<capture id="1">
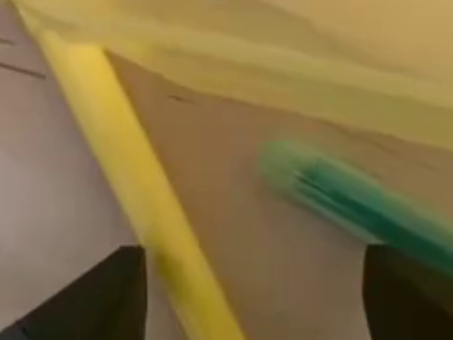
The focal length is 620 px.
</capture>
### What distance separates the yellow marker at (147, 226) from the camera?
0.116 m

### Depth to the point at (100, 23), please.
0.119 m

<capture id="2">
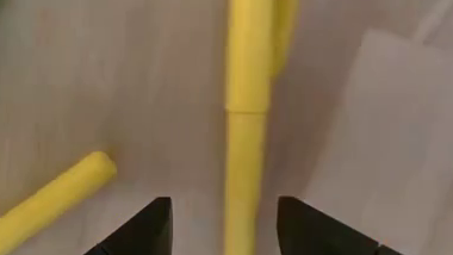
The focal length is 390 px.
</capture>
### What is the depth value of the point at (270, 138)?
0.118 m

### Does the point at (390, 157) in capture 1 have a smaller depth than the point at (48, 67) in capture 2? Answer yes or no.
no

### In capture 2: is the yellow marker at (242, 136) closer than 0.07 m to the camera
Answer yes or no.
no

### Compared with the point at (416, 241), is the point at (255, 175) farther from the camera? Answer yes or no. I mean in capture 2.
no

